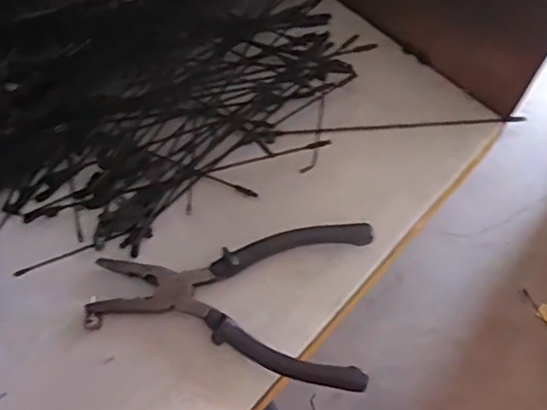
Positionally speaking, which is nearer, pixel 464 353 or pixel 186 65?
pixel 186 65

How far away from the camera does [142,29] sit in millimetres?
450

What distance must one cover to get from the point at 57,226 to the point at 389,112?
0.800 feet

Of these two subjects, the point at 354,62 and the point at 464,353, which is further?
the point at 464,353

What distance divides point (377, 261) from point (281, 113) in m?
0.13

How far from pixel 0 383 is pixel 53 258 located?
0.08 meters

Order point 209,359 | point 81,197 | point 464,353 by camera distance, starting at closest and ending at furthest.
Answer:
point 209,359 < point 81,197 < point 464,353

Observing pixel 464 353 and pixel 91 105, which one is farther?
pixel 464 353

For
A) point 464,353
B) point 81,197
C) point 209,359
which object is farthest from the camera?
point 464,353

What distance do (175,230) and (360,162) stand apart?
13.6 centimetres

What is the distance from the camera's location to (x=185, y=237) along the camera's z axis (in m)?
0.41

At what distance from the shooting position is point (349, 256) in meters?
0.40

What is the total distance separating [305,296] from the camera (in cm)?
39.2

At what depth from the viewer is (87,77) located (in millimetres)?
438

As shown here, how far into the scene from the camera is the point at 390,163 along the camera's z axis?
1.407 feet

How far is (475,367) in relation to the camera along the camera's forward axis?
1.10m

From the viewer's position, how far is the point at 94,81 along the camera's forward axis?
1.440ft

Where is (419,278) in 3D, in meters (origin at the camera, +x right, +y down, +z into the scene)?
(0.276, 0.139, 1.139)

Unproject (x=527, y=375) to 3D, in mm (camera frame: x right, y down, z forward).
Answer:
(467, 314, 1088)

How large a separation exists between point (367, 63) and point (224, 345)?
0.763 feet

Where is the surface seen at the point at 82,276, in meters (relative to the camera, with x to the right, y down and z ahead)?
(-0.120, 0.045, 0.404)

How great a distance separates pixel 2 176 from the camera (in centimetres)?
43.0

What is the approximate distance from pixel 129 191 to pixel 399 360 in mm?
800
